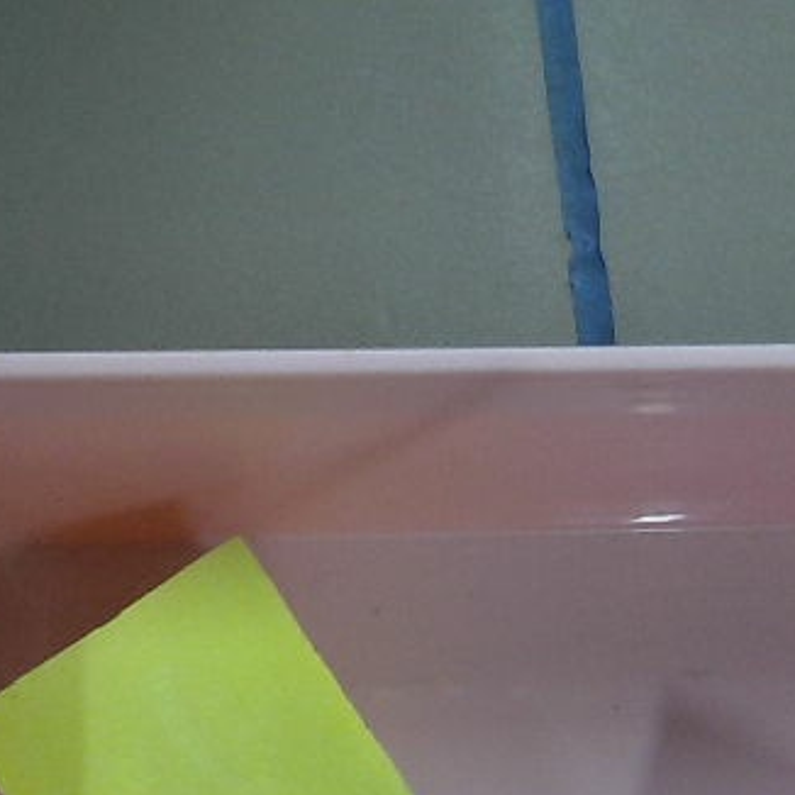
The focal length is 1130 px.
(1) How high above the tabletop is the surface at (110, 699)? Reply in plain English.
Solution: Its height is 0.061 meters.
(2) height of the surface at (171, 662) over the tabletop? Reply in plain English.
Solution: Its height is 0.061 meters.
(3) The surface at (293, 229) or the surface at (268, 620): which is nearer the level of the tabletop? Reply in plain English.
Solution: The surface at (293, 229) is lower.
